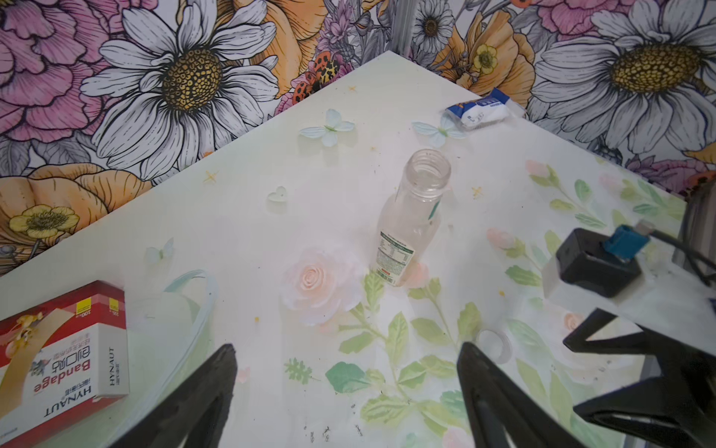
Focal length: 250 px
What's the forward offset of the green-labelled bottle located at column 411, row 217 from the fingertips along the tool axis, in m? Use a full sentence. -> The approach depth from the fingertips to the green-labelled bottle located at column 411, row 217 is about 0.158 m.
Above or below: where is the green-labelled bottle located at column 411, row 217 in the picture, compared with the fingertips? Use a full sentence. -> In the picture, the green-labelled bottle located at column 411, row 217 is above the fingertips.
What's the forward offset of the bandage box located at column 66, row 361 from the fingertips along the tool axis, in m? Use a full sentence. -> The approach depth from the fingertips to the bandage box located at column 66, row 361 is about 0.115 m.
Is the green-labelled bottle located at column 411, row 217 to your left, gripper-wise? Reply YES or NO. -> NO
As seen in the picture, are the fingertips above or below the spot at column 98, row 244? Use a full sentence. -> The fingertips appear below the spot at column 98, row 244 in the picture.
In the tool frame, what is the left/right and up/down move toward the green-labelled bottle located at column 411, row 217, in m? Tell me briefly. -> The gripper should go 0.059 m right and 0.024 m down.
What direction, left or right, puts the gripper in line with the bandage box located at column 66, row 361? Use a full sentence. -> The lateral correction needed for the bandage box located at column 66, row 361 is to the left.
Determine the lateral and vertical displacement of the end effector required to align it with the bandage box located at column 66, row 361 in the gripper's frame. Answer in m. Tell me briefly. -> Move 0.309 m left and 0.167 m down.
